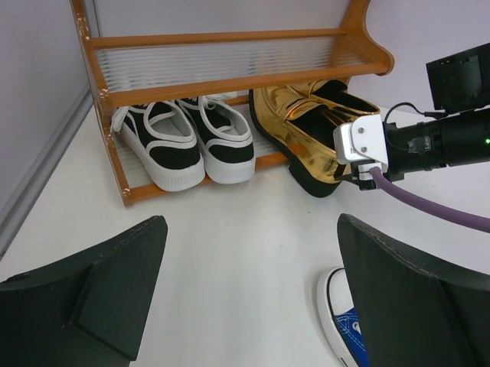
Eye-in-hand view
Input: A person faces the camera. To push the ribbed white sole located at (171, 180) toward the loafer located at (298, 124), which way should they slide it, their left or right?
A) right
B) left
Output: B
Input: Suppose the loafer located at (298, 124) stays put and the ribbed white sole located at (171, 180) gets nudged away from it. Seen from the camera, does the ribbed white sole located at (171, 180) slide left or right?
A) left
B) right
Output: A
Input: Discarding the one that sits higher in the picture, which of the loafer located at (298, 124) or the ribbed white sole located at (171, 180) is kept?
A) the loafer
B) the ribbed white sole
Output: B
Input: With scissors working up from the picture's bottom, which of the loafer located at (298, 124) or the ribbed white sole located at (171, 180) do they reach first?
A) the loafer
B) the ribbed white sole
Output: B
